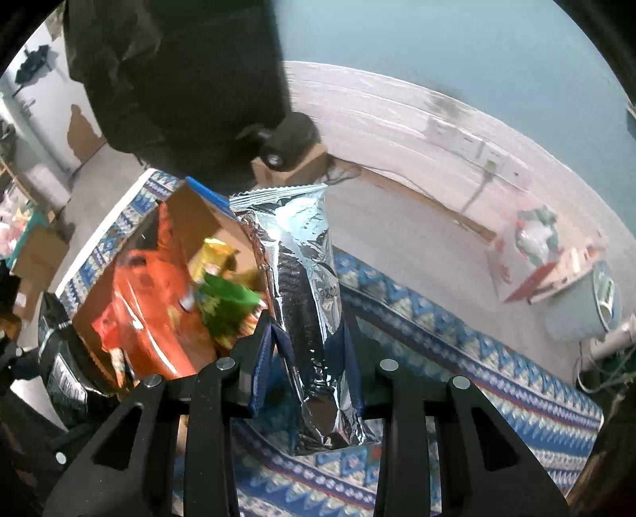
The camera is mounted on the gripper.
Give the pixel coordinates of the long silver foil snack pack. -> [306, 294]
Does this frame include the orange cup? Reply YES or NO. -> NO
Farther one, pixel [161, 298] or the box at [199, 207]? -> the box at [199, 207]
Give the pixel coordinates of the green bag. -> [227, 302]
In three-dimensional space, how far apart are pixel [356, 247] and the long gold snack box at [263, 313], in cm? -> long gold snack box not visible
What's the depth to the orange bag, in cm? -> 14.4 centimetres
